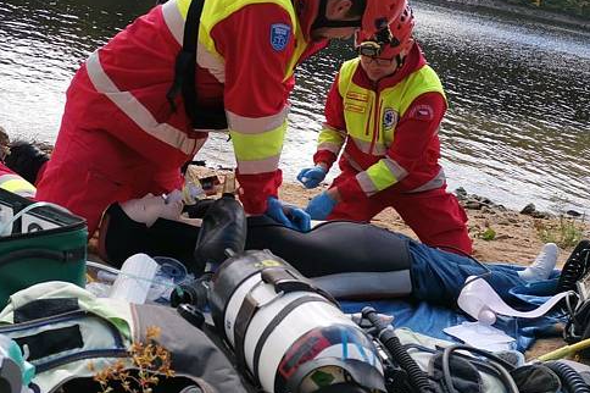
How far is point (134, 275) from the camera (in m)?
3.598
